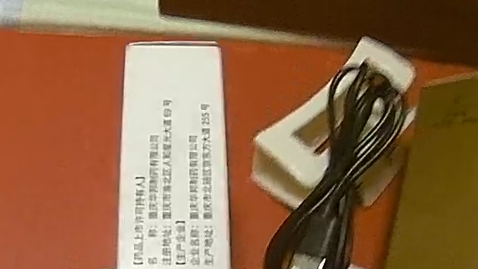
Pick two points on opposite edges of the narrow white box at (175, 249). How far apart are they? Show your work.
True span: about 2.4 cm
Opposite edges: (118, 249), (228, 249)
Span in the image = 228 - 118 = 110 px
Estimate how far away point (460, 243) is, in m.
0.188
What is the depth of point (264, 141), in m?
0.249
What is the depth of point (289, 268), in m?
0.224
